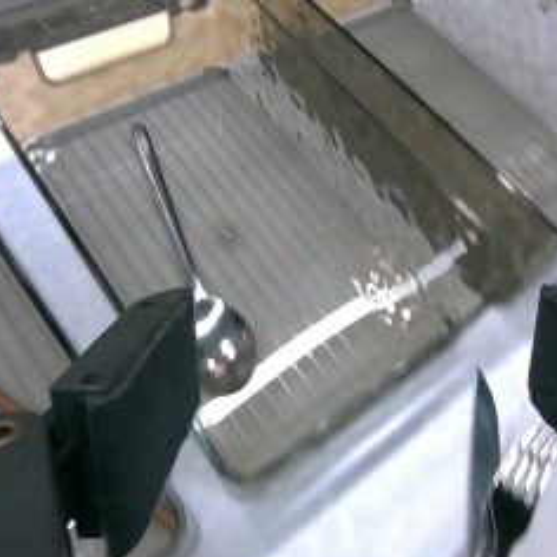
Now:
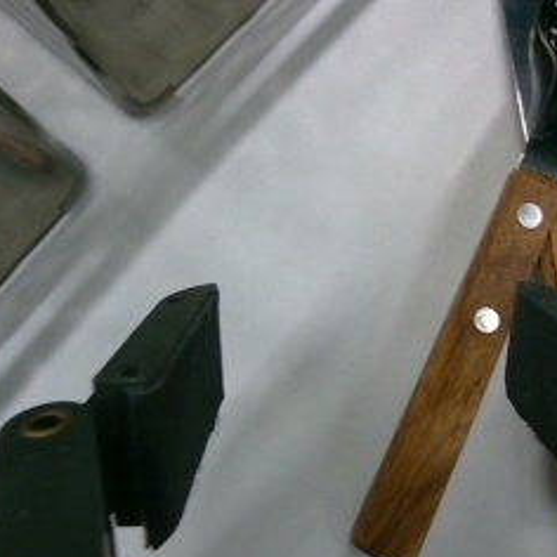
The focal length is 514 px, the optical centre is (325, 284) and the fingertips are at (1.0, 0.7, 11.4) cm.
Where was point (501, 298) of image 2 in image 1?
out of view
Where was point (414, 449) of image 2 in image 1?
out of view
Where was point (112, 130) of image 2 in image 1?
[218, 501]
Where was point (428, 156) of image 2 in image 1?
out of view
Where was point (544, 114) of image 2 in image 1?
out of view
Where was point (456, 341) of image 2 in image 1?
out of view
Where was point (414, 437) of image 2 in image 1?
out of view
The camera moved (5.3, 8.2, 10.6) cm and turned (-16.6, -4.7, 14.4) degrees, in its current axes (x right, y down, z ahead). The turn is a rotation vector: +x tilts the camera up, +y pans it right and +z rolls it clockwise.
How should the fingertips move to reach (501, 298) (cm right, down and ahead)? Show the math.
Same point in image 1: out of view, so can't triangulate
Depth ≈ 12.1 cm
Right of the camera = (x - centre x) · depth / focal length = (501 - 325) · 12.1 / 514 = 4.1 cm
Down from the camera = (y - centre y) · depth / focal length = (298 - 284) · 12.1 / 514 = 0.3 cm
Offset = (right, down, depth) - fingertips = (4.1, 0.3, 12.1) - (1.0, 0.7, 11.4) = (3.1, -0.4, 0.7) cm
Is that point where the fingertips would close? maybe
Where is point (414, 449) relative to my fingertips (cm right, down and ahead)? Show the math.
Same point in image 1: out of view, so can't triangulate
Depth ≈ 11.9 cm
Right of the camera = (x - centre x) · depth / focal length = (414 - 325) · 11.9 / 514 = 2.1 cm
Down from the camera = (y - centre y) · depth / focal length = (449 - 284) · 11.9 / 514 = 3.8 cm
Offset = (right, down, depth) - fingertips = (2.1, 3.8, 11.9) - (1.0, 0.7, 11.4) = (1.1, 3.1, 0.5) cm
Is that point where the fingertips would close? no
